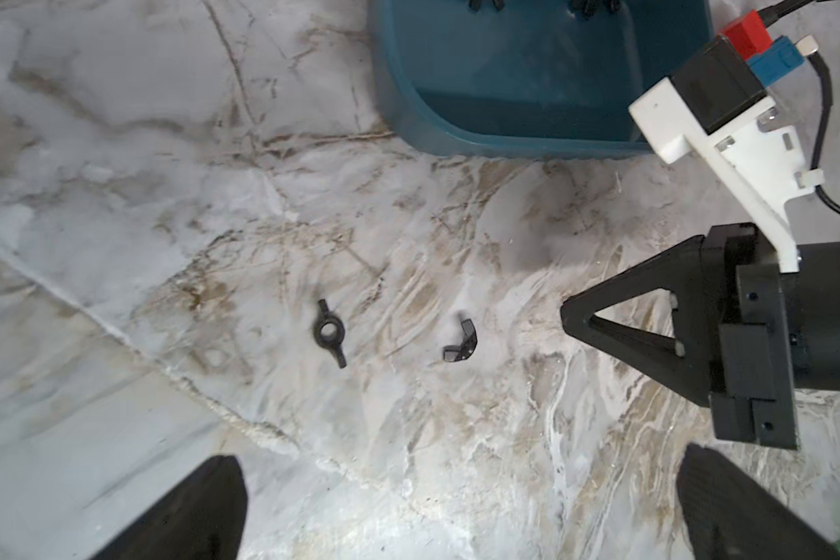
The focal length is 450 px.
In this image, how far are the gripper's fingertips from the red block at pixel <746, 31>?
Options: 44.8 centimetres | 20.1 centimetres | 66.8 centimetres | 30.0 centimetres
44.8 centimetres
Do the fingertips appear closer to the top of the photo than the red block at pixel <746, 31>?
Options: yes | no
no
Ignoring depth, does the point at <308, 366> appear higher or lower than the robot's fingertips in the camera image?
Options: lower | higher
higher
